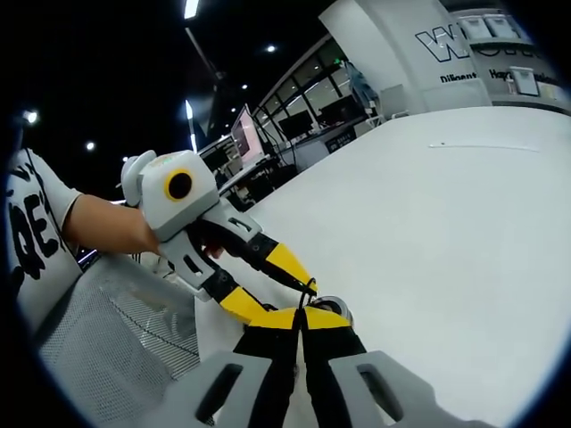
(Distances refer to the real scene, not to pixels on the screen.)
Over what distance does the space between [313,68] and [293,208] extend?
3.96 m

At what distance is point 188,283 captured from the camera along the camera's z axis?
5.02 inches

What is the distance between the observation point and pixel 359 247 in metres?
0.21

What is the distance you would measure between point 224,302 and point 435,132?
638mm

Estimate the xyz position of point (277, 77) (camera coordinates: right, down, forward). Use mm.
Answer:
(-357, -3197, 3373)

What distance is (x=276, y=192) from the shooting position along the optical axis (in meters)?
0.66

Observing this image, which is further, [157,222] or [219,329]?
[219,329]

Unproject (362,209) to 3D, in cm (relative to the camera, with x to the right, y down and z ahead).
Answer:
(10.6, -1.3, 27.6)

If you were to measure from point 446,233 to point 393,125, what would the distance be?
2.686ft

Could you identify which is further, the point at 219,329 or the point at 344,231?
the point at 344,231

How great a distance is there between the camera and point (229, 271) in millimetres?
318

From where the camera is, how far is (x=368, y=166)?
42.6 centimetres

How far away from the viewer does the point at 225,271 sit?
0.14 m

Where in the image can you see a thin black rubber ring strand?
(311, 287)

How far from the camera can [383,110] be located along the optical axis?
190.2 cm

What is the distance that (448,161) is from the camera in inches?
9.75

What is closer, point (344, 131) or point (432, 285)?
point (432, 285)

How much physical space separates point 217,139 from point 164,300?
4.91 metres
